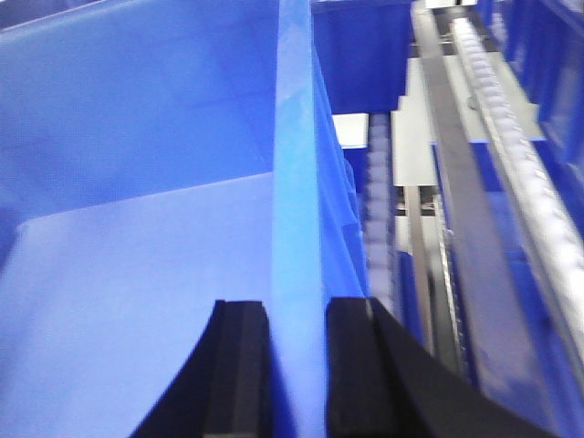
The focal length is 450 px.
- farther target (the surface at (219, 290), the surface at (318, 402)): surface at (219, 290)
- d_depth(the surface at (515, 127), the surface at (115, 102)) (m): 0.242
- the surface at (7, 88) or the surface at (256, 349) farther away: surface at (7, 88)
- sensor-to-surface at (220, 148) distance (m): 0.324
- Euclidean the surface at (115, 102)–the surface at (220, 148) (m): 0.084
